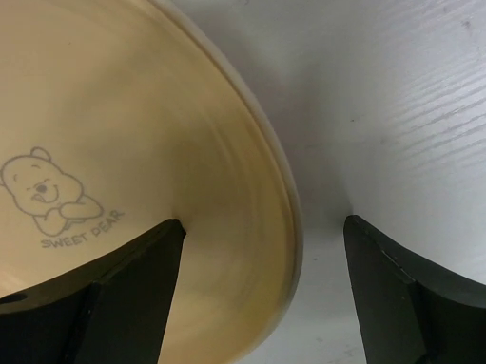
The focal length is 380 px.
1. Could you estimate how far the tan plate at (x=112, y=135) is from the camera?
5.2 inches.
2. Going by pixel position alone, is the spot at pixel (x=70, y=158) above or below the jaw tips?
Above.
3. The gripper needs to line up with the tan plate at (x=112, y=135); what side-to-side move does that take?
Left by 2.0 inches.
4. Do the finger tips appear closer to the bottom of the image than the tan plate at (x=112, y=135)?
Yes.
